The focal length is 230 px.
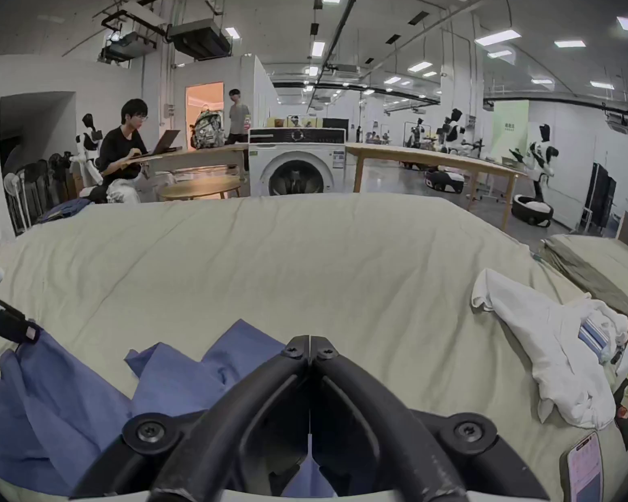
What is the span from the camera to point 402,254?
0.472m

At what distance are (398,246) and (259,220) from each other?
373 millimetres

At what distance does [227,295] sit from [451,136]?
4.429 metres

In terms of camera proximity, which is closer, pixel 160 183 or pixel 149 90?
pixel 160 183

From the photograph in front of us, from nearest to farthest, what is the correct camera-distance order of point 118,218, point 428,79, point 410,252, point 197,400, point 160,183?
point 197,400, point 410,252, point 118,218, point 160,183, point 428,79

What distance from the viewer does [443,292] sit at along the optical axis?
14.09 inches

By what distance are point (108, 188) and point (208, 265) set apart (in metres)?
1.807

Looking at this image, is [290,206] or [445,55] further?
[445,55]

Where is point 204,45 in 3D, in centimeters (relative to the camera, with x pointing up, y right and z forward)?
(465.0, -248.6, 340.2)

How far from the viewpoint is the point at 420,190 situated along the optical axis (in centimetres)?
390.0

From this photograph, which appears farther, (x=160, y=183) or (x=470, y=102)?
(x=470, y=102)

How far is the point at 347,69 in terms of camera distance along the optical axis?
6539 mm

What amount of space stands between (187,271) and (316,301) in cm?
25.5

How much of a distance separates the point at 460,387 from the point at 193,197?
1686 mm

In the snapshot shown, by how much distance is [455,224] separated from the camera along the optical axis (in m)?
0.641

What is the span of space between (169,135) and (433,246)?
6.154ft

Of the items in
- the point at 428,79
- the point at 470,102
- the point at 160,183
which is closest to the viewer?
the point at 160,183

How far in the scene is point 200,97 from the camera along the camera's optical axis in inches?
200.18

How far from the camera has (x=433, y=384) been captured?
8.54 inches

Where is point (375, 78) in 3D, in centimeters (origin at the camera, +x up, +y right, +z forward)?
(625.0, 231.6, 663.5)

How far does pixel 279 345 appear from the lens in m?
0.272

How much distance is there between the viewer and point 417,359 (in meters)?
0.251

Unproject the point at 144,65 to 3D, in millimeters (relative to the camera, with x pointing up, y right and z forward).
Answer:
(4675, -4329, 3441)
